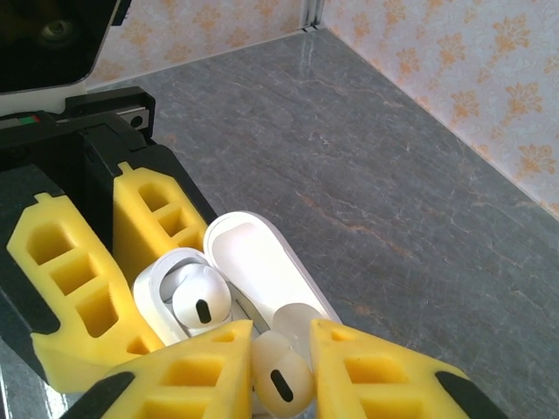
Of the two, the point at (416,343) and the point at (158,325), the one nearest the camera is the point at (158,325).
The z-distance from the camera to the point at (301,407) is 8.2 cm.
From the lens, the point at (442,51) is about 58.4 cm away.
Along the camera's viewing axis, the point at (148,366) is 6.6 cm out.
